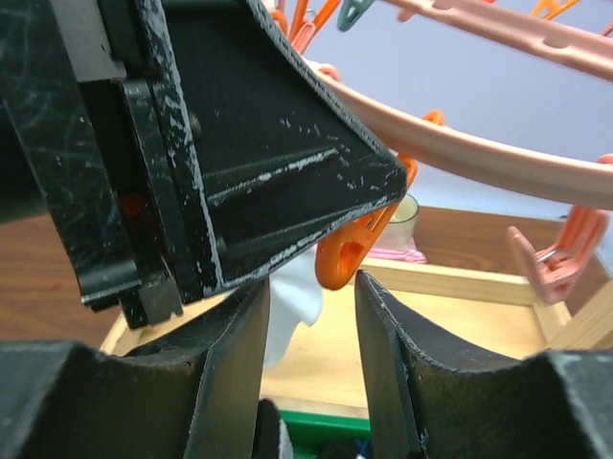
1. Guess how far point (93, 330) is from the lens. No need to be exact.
0.49 m from the camera.
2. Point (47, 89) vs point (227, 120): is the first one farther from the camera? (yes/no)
no
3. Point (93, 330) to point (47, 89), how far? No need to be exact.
About 0.52 m apart.
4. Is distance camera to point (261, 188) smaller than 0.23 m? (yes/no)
yes
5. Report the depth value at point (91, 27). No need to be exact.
Estimated at 0.06 m.
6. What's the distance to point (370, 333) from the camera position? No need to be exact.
0.11 m, roughly.
